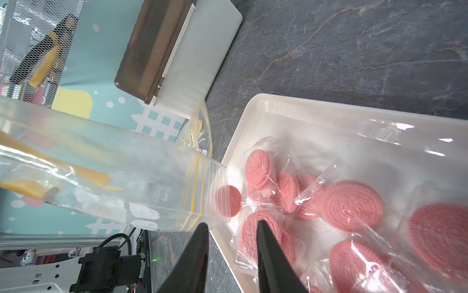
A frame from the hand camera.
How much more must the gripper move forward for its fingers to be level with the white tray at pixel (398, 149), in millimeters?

It's 61 mm.

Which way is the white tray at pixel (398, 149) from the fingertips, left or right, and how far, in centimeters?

Should be 14.4 cm to the right.

